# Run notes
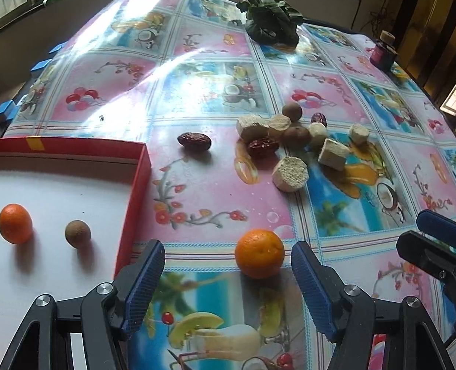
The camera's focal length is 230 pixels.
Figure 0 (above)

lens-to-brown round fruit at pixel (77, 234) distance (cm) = 13.7
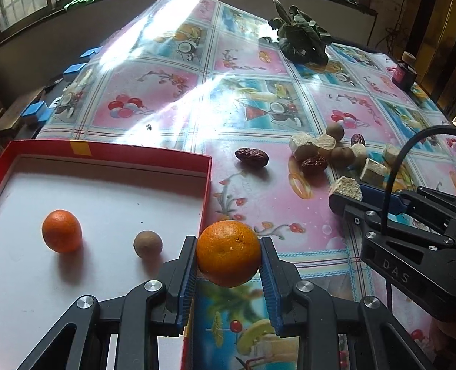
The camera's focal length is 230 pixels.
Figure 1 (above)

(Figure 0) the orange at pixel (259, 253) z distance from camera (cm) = 13.8
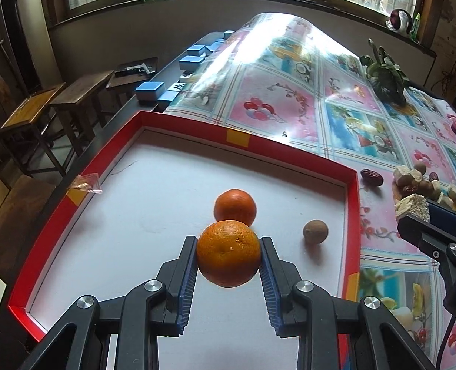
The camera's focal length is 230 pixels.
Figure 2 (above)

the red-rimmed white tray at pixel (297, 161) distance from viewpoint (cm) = 23.8
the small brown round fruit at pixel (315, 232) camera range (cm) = 18.2
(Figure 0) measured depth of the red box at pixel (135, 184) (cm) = 15.7
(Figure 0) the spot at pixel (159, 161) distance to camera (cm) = 20.5
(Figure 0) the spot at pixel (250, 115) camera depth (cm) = 21.0
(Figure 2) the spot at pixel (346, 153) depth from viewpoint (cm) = 27.9
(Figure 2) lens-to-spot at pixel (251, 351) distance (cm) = 13.5
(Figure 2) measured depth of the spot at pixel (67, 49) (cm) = 117.3
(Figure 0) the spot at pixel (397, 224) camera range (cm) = 18.5
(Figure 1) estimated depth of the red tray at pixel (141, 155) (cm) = 19.6
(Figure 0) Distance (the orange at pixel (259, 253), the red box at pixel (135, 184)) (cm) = 9.9
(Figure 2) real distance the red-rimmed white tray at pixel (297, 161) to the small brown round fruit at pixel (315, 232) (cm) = 8.6
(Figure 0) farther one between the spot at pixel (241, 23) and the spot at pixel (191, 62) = spot at pixel (241, 23)
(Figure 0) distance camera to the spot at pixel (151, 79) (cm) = 27.9
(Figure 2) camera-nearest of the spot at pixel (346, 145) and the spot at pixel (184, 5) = spot at pixel (346, 145)
